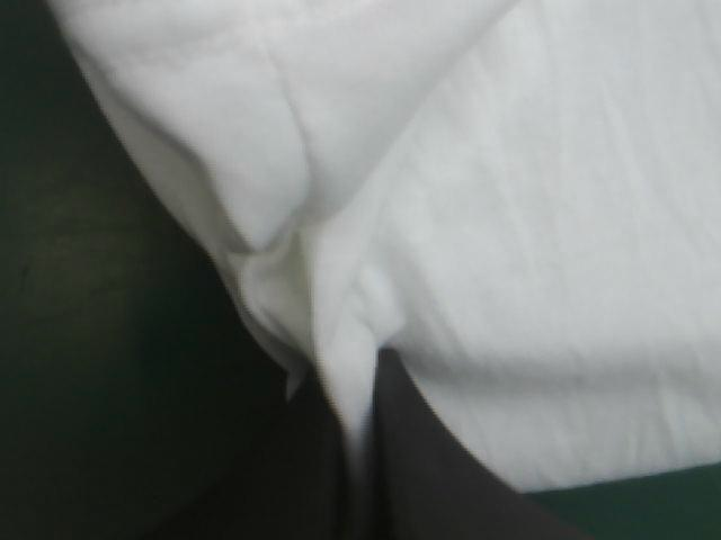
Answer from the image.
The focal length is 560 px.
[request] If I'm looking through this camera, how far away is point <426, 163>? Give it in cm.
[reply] 11.3 cm
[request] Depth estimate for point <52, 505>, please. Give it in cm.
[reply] 11.6 cm
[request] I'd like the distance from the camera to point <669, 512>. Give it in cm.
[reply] 12.7 cm
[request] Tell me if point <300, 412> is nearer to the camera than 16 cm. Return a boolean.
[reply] true
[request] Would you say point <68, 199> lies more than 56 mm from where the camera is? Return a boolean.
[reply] true
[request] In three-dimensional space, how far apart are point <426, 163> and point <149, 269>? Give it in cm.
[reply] 5.8 cm
